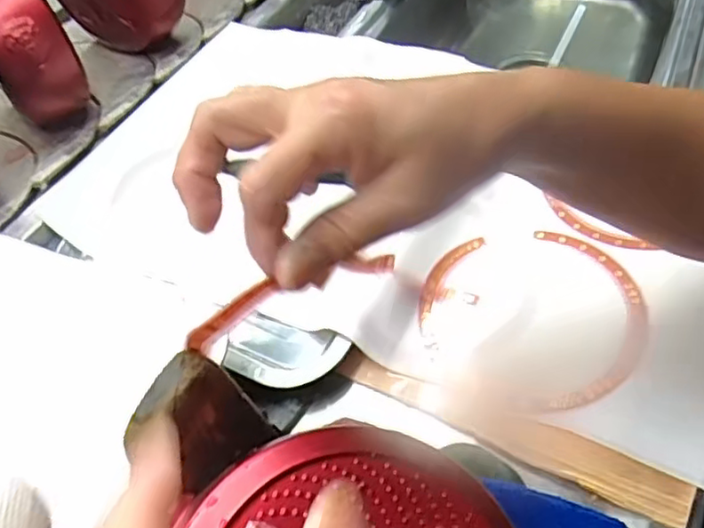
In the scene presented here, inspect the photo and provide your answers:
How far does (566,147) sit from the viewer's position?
259mm

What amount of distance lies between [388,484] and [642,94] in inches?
7.87

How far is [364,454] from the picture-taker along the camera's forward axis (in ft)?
0.82

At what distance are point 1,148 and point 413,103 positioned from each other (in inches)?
19.49

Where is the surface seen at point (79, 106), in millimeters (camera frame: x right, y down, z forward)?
(-246, -145, 594)

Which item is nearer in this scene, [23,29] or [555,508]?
[555,508]

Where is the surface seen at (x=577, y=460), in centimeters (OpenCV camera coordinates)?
(12.3, 10.6, 35.3)

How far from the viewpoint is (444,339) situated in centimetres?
41.9

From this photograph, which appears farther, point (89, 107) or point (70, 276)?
point (89, 107)

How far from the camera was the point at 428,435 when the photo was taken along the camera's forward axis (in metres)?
0.39

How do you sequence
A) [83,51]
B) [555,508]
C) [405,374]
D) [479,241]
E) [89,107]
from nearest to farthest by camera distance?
[555,508] < [405,374] < [479,241] < [89,107] < [83,51]

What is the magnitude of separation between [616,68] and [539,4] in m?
0.13

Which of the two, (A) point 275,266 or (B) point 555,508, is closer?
(A) point 275,266

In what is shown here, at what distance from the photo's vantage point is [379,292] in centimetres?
42.2

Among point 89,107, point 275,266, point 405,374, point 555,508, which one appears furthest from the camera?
point 89,107

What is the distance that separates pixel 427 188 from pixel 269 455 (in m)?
0.11

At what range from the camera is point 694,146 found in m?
0.28

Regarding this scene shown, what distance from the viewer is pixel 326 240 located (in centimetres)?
23.3

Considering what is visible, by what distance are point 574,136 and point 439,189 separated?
0.223ft

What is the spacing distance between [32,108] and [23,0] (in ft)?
0.30

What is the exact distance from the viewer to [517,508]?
29.3 centimetres

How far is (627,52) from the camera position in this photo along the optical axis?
2.433 ft

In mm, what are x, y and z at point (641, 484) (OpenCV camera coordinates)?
(151, 114, 336)
